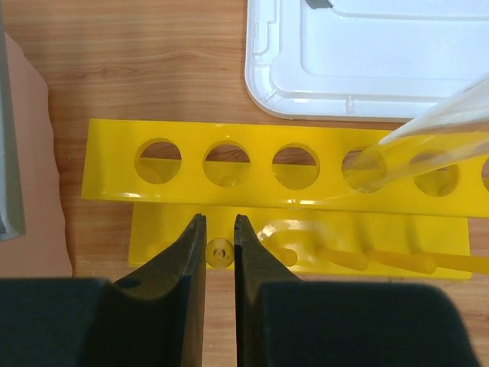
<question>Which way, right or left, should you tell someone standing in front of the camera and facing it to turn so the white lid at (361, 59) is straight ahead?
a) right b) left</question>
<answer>b)</answer>
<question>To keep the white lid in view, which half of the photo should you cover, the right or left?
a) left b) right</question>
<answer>a)</answer>
